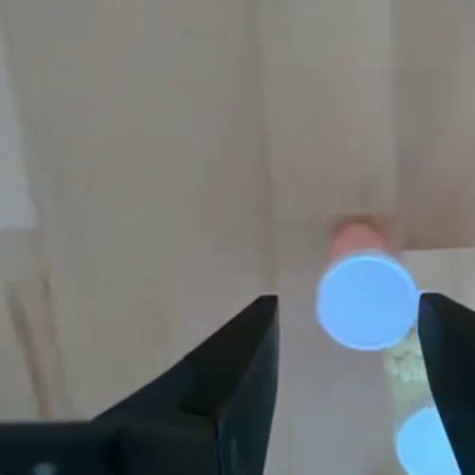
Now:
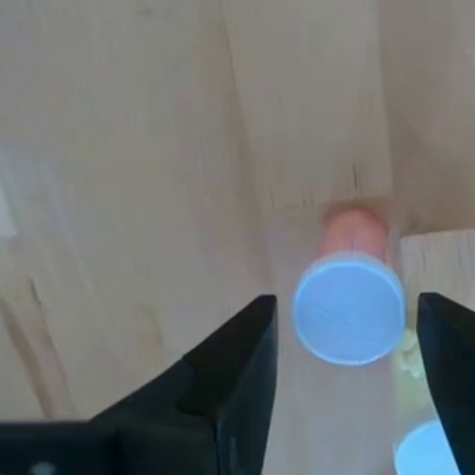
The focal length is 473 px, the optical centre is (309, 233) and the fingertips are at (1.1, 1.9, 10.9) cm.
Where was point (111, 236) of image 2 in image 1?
[128, 232]
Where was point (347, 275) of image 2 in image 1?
[368, 269]
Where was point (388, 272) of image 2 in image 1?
[404, 269]
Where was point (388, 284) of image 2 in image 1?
[405, 279]
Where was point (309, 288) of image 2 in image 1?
[333, 280]
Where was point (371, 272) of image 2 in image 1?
[390, 267]
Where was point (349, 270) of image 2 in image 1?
[370, 264]
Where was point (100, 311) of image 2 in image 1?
[109, 304]
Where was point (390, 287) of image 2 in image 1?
[406, 281]
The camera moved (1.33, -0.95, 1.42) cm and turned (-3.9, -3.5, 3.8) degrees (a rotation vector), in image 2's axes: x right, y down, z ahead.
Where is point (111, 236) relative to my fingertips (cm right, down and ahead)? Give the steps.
Match in image 1: (128, 232)
Lens distortion: small
Without the rotation = (128, 232) rotated by (3.9, 3.5, -3.8) degrees = (159, 211)
Disparity in x = 159 - 111 = 48 px
Pixels from centre = 159 - 309 = -150 px
Depth = (focal length × move right - pixels from centre × move ahead) / disparity = (473 × 1.33 - (-150) × 1.42) / 48 = (629.09 - (-213)) / 48 = 842.09 / 48 = 17.5 cm
Right of the camera = (x - centre x) × depth / focal length = (111 - 309) × 17.5 / 473 = -7.3 cm
Down from the camera = (y - centre y) × depth / focal length = (236 - 233) × 17.5 / 473 = 0.1 cm
Offset = (right, down, depth) - fingertips = (-7.3, 0.1, 17.5) - (1.1, 1.9, 10.9) = (-8.4, -1.8, 6.6) cm
Between the fingers? no
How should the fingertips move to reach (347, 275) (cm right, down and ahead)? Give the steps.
Match in image 1: (368, 269)
Lens distortion: small
Without the rotation = (368, 269) rotated by (3.9, 3.5, -3.8) degrees = (399, 232)
Disparity in x = 399 - 347 = 52 px
Pixels from centre = 399 - 309 = 90 px
Depth = (focal length × move right - pixels from centre × move ahead) / disparity = (473 × 1.33 - 90 × 1.42) / 52 = (629.09 - 127.8) / 52 = 501.29 / 52 = 9.6 cm
Right of the camera = (x - centre x) × depth / focal length = (347 - 309) × 9.6 / 473 = 0.8 cm
Down from the camera = (y - centre y) × depth / focal length = (275 - 233) × 9.6 / 473 = 0.9 cm
Offset = (right, down, depth) - fingertips = (0.8, 0.9, 9.6) - (1.1, 1.9, 10.9) = (-0.3, -1.0, -1.3) cm
Between the fingers? maybe
